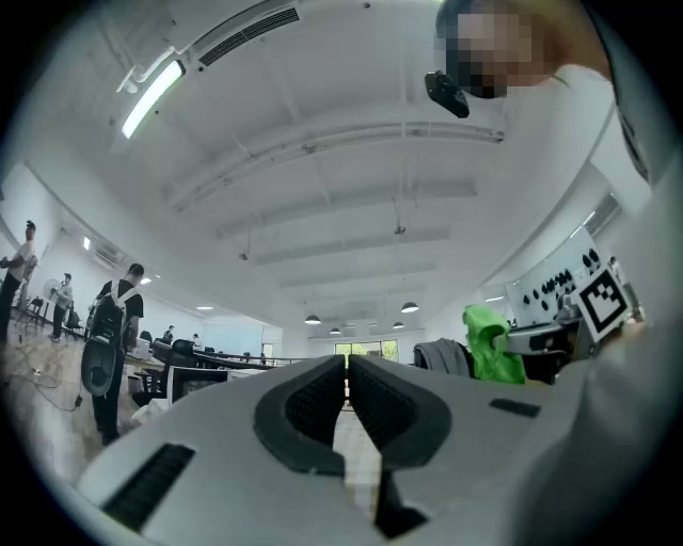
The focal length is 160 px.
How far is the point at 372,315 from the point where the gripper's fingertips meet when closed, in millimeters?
7044

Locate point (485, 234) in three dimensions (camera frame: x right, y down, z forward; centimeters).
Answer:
(354.7, -96.6, 313.5)

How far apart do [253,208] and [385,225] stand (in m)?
2.712

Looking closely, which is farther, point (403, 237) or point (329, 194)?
point (403, 237)

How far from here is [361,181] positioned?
2.400m

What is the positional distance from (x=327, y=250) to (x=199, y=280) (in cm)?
311.8

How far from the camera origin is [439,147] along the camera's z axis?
5.841ft

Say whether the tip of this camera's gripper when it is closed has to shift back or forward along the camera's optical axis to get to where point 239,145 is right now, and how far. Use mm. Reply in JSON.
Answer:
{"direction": "forward", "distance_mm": 1415}

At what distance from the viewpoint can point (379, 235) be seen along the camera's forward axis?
357.5 centimetres

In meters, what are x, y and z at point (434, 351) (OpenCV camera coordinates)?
(0.510, 0.431, 0.755)

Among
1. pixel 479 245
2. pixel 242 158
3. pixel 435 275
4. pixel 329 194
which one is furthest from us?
pixel 435 275

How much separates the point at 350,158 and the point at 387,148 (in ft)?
1.816

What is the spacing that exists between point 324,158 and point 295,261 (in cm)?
289.0

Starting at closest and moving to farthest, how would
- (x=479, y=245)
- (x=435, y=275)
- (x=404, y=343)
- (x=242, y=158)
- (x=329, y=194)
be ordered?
(x=242, y=158) < (x=329, y=194) < (x=479, y=245) < (x=435, y=275) < (x=404, y=343)

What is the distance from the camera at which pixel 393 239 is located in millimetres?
3682

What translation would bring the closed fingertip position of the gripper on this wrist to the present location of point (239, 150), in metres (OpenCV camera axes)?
(-1.402, -1.724, 1.538)

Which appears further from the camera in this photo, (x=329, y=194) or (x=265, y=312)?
(x=265, y=312)

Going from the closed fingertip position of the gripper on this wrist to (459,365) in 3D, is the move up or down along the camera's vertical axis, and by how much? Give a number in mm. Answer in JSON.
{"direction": "down", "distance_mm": 462}

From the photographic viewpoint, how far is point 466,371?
677mm

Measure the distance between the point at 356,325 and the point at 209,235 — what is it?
6359mm

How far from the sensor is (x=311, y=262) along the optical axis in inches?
173.02

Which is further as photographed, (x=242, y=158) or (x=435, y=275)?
(x=435, y=275)

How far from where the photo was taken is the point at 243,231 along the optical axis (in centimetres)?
310.5

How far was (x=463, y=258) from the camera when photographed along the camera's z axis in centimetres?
396.4

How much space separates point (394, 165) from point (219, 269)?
4.375 metres

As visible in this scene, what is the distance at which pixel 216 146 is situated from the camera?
5.012 feet

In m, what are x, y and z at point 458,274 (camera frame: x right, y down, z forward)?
(3.720, 0.053, 4.463)
